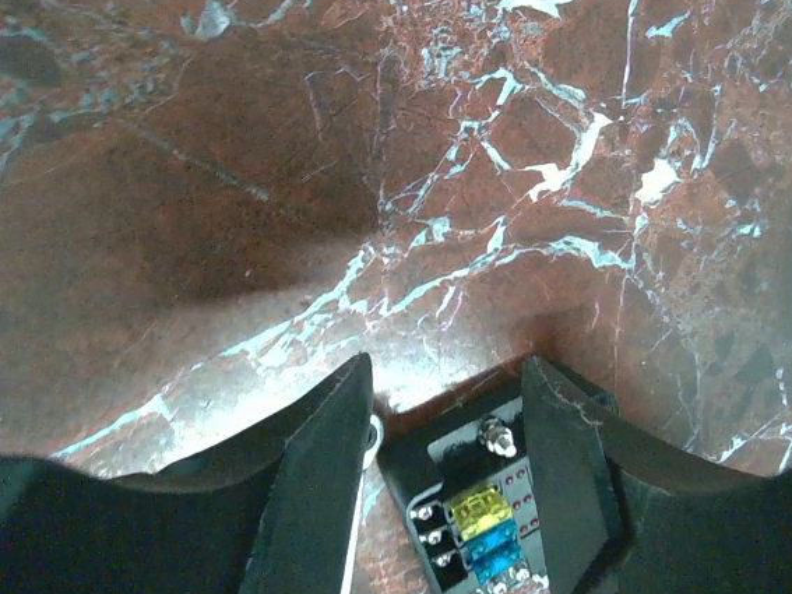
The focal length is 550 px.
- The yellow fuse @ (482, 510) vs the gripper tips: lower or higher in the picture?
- The yellow fuse @ (482, 510) is lower in the picture.
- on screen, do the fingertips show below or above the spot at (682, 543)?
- The fingertips appear above the spot at (682, 543) in the photo.
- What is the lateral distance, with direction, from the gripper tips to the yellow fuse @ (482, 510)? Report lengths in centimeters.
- 1.8 cm right, approximately.
